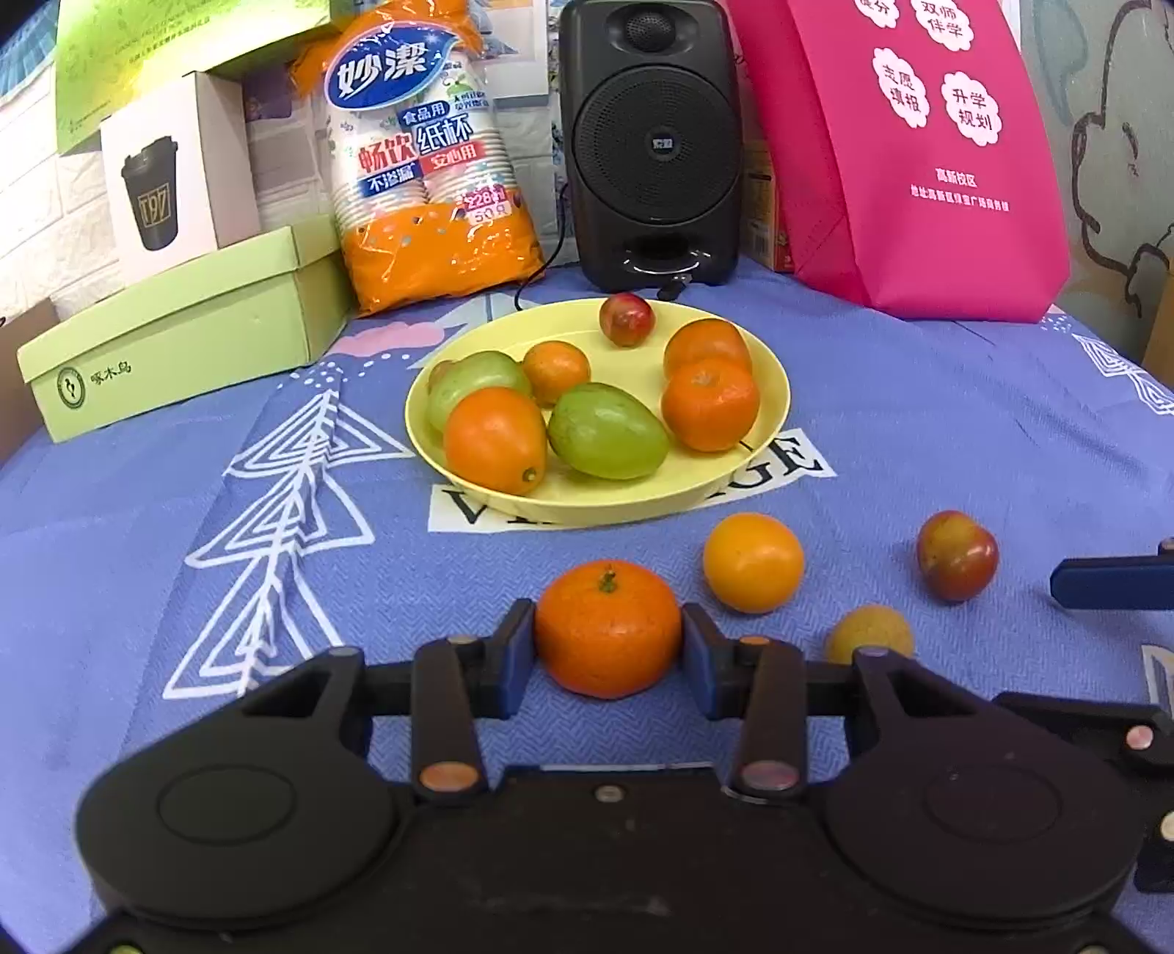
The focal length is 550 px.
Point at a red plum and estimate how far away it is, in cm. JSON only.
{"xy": [956, 556], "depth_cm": 15.3}
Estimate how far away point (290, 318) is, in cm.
29.3
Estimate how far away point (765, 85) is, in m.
0.314
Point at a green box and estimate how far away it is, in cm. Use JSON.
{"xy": [191, 331], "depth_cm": 27.5}
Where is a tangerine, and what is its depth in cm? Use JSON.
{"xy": [607, 628], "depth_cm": 13.2}
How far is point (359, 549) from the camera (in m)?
0.190
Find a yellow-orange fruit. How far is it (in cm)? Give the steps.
Location: (753, 562)
Endpoints: (702, 563), (804, 563)
Apparent size = 804 - 702 = 102 px
Real size ≈ 3.2 cm
Distance from the camera = focal length * real size / apparent size = 550 * 3.2 / 102 = 17.3 cm
